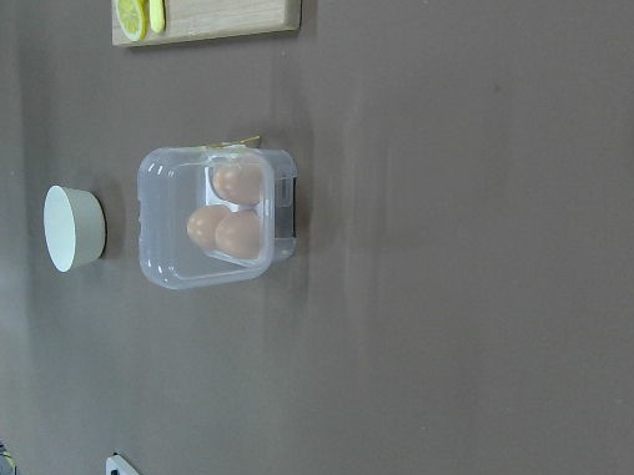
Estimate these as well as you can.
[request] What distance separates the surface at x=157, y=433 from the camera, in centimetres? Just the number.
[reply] 75.1
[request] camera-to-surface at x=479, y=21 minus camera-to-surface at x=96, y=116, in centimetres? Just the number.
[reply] -45.3
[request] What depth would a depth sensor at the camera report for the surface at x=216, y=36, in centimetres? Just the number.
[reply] 54.4
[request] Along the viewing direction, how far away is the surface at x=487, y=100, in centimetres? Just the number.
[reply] 34.6
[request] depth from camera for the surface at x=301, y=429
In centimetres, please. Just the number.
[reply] 52.2
